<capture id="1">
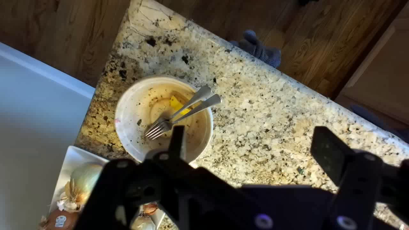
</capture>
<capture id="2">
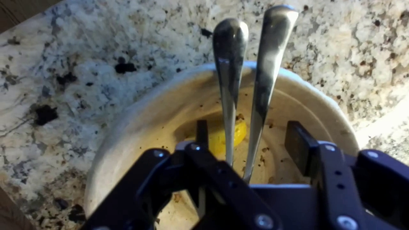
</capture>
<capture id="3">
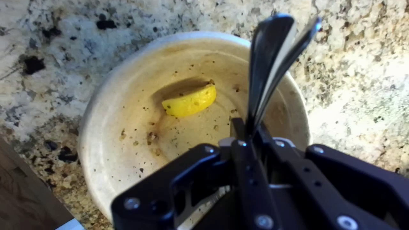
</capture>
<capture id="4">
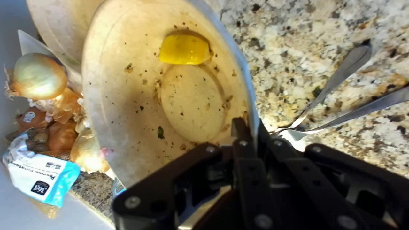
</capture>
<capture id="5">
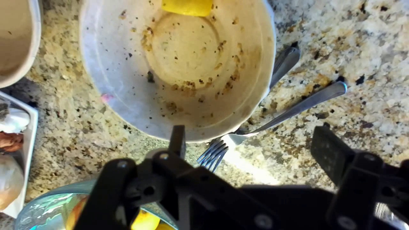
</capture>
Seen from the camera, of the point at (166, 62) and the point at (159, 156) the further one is the point at (166, 62).
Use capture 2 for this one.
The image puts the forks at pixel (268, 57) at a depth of 13.4 cm.
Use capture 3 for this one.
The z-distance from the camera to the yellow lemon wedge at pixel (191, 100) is 23.3 cm.
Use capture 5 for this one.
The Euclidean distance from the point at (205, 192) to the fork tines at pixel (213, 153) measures 26.0 cm.
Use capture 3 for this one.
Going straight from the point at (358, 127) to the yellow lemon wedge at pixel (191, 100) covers 22.7 cm.
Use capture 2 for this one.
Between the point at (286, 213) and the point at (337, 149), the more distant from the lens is the point at (337, 149).
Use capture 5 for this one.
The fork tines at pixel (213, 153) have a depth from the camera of 34.3 cm.
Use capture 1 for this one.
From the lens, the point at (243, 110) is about 52.8 cm away.
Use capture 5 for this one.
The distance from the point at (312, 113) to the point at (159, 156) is 24.9 cm.
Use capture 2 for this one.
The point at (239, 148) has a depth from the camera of 22.0 cm.
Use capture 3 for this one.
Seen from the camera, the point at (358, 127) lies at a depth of 30.6 cm.
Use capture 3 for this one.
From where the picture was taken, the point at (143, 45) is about 23.8 cm away.
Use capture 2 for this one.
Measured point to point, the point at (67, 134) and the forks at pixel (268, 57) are 18.2 cm apart.
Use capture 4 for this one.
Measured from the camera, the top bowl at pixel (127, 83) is 24.4 cm away.
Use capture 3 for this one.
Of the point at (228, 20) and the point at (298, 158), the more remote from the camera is the point at (228, 20).
